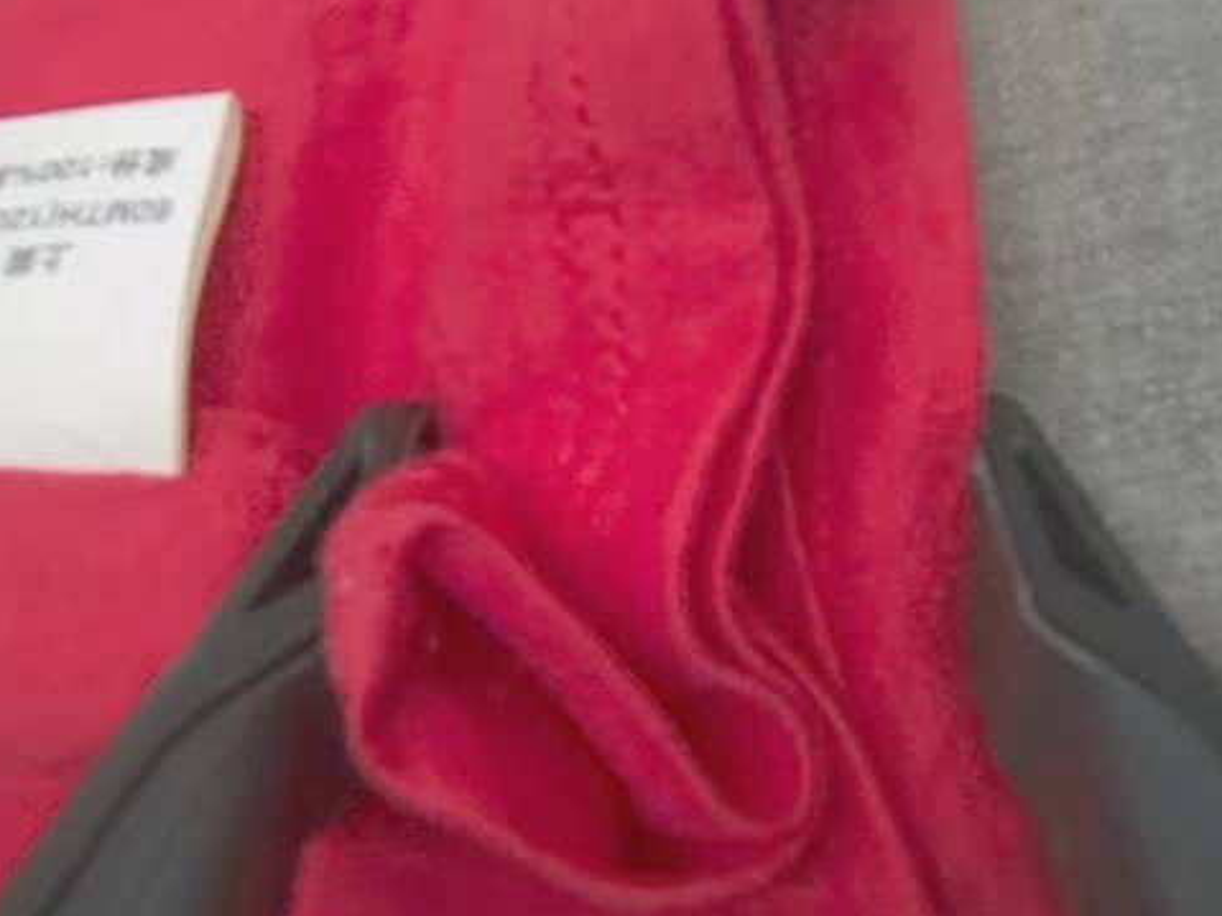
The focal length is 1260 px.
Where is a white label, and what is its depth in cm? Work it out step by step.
Location: (29, 355)
Opposite edges: (16, 468), (76, 111)
Apparent size = sqrt((76 - 16)^2 + (468 - 111)^2) = 362 px
True size: about 3.0 cm
Distance = focal length * true size / apparent size = 1260 * 3.0 / 362 = 10.4 cm
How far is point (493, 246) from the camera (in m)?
0.094
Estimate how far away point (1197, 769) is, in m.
0.067
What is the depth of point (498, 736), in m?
0.082
